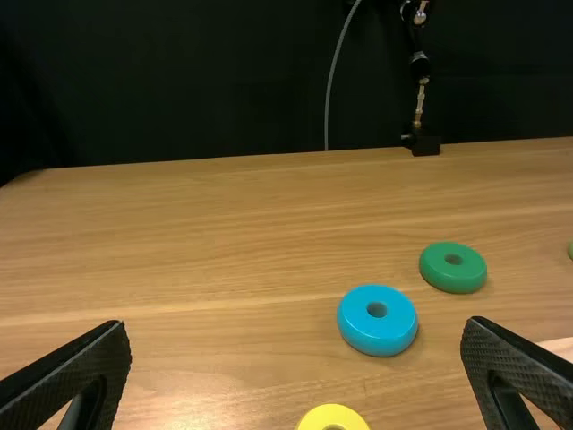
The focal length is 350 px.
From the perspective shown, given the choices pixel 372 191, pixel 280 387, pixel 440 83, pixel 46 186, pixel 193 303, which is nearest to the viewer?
pixel 280 387

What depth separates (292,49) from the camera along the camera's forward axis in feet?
2.024

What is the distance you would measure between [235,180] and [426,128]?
345 millimetres

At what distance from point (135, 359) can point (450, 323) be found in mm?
247

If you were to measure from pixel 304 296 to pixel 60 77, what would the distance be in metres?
0.599

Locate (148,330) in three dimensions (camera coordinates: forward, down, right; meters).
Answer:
(0.286, 0.096, -0.116)

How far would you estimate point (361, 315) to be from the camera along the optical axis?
0.266 metres

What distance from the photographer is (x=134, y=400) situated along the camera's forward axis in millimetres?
234

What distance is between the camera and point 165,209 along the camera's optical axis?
1.498ft

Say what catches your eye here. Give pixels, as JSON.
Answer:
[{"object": "light blue ring", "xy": [376, 339]}]

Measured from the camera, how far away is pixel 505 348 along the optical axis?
0.067m

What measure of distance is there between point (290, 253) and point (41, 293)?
0.792ft

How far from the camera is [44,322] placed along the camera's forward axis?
0.295 meters

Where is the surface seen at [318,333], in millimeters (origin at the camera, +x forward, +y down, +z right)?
(277, 95, 23)

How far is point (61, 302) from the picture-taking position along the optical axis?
0.316 meters

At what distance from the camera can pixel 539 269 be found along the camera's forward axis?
33.2cm

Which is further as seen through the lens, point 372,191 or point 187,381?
point 372,191

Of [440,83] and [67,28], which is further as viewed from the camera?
[440,83]
